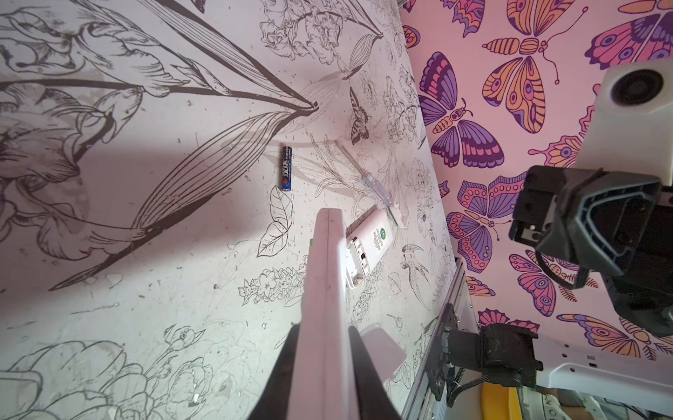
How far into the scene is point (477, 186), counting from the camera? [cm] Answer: 66.0 cm.
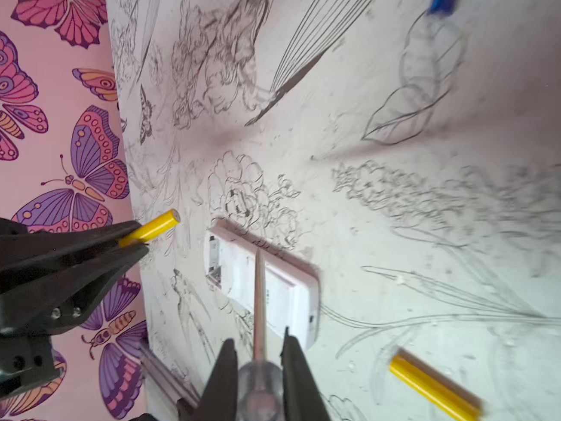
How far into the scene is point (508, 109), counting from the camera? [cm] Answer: 12.8 cm.
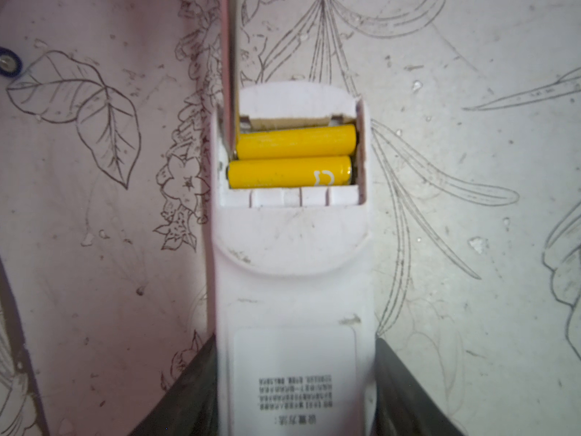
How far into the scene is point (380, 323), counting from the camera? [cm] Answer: 9.8 cm.
